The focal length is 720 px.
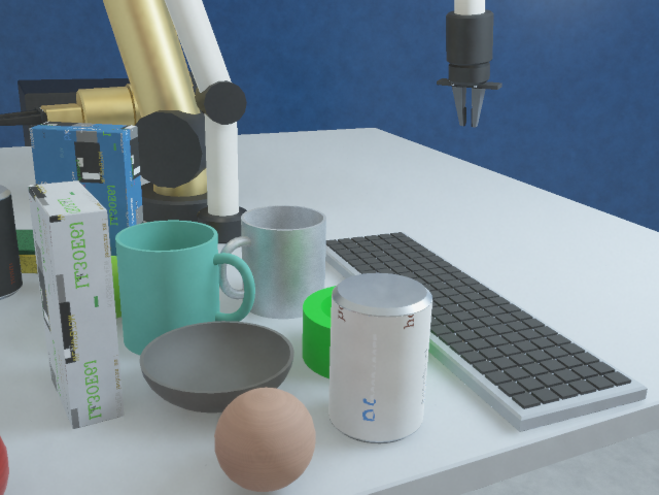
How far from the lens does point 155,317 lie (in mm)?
638

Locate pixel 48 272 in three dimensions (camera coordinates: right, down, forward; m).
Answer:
(-0.203, 0.018, 0.531)

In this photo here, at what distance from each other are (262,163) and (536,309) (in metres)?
0.745

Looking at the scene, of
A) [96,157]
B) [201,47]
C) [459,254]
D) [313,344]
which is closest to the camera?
[313,344]

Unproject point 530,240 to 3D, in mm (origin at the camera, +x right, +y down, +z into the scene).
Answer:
(279, -9, 986)

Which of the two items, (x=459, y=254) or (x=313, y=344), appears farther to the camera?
(x=459, y=254)

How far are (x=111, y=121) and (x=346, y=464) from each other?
799 millimetres

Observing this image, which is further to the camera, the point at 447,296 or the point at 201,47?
the point at 201,47

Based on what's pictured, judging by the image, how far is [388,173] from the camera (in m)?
1.333

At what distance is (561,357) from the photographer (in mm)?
630

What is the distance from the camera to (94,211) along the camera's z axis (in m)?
0.504

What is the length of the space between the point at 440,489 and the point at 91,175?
45.1 centimetres

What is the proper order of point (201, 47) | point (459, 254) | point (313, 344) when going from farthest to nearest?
point (459, 254)
point (201, 47)
point (313, 344)

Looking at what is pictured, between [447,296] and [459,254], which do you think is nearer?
[447,296]

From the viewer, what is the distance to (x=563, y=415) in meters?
0.560

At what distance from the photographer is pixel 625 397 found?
0.583 meters

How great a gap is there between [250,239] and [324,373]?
6.62 inches

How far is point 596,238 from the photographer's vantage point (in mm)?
1001

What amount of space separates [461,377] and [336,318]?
160 millimetres

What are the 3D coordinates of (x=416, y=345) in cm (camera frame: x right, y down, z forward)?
(6.2, 7.0, 51.2)

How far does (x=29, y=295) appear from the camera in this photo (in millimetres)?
776

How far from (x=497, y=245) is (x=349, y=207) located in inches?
10.08

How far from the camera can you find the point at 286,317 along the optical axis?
73.3 cm
